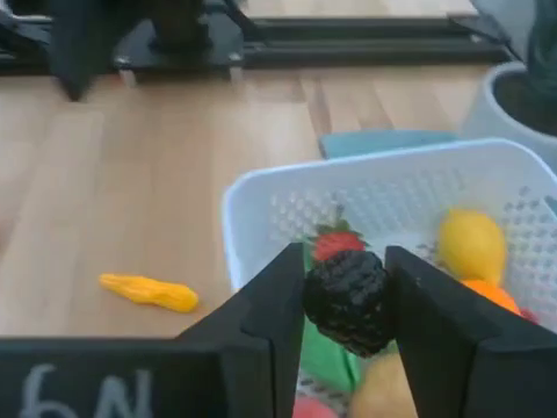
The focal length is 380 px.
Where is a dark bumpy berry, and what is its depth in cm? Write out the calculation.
Pixel: (347, 283)
Opposite edges: (342, 252), (352, 350)
Span in pixels = √((352 − 342)² + (350 − 252)²) = 99 px
Physical span ≈ 2.5 cm
Distance from the camera = focal length × physical span ÷ span in pixels = 380 × 2.5 ÷ 99 = 9.6 cm
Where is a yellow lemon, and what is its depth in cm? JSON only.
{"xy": [470, 233], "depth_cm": 24.9}
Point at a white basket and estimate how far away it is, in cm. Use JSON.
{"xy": [396, 187], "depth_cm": 24.9}
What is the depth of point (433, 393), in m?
0.075
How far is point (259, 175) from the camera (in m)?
0.206
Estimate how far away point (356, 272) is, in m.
0.094
